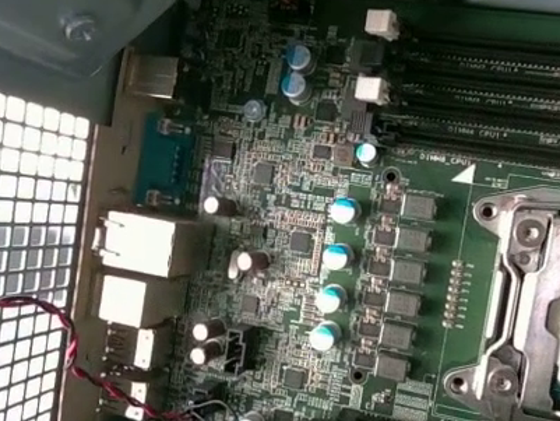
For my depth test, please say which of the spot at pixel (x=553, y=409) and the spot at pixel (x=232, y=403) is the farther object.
the spot at pixel (x=232, y=403)

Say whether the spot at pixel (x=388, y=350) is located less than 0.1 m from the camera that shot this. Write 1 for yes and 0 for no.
0

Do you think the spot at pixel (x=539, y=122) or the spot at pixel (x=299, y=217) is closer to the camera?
the spot at pixel (x=539, y=122)

